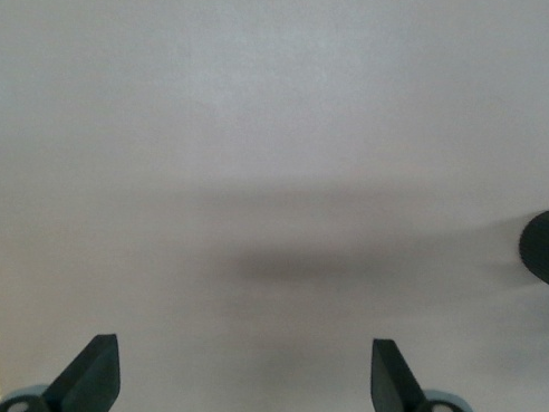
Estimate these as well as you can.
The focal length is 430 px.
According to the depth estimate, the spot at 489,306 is 55 cm from the camera.
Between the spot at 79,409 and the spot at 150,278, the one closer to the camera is the spot at 79,409.
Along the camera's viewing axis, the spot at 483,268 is 54 cm out.
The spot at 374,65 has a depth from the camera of 50 cm.
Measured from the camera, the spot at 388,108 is 51 cm away.
